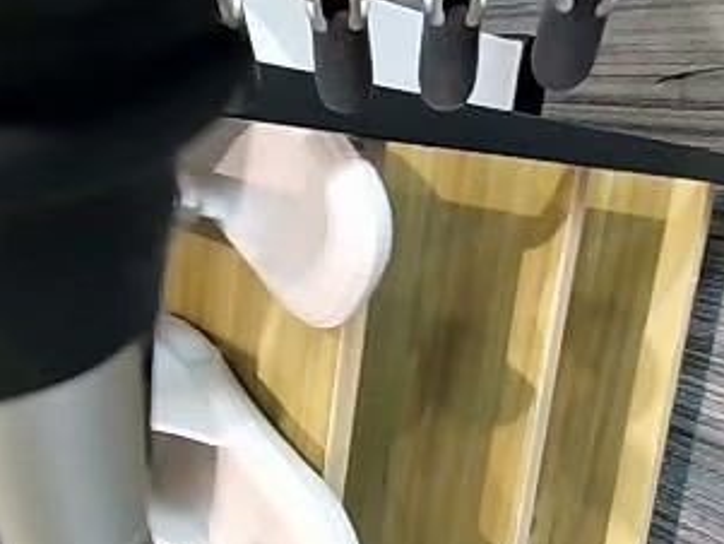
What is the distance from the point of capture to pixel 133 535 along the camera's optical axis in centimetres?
7.4

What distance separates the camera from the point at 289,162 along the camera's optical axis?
15.20 inches

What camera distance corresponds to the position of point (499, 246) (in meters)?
0.521

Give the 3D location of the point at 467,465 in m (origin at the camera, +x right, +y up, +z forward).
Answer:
(0.073, -0.135, 0.544)

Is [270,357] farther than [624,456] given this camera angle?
No

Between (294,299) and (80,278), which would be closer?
(80,278)

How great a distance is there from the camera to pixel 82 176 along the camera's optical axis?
0.167 ft

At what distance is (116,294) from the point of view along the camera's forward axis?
61mm

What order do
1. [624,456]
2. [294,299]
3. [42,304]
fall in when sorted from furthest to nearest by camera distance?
[624,456]
[294,299]
[42,304]

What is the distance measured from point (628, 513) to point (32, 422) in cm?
68.0

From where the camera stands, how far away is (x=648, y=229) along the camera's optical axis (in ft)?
2.079

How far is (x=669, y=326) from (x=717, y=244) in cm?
11.2

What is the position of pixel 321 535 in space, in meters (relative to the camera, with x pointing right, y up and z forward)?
(-0.020, -0.122, 0.355)

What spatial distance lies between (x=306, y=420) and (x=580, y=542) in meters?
0.395

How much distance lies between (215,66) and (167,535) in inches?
16.19

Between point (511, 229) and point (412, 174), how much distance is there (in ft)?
0.303

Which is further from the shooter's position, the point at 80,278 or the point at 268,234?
the point at 268,234

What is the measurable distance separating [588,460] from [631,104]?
33.7 centimetres

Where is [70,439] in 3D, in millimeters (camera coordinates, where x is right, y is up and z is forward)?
(-25, -14, 63)

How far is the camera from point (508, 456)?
20.55 inches

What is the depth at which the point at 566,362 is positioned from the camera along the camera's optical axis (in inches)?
26.74

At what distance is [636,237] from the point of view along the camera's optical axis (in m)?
0.639

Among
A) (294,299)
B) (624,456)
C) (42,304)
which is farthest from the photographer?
(624,456)
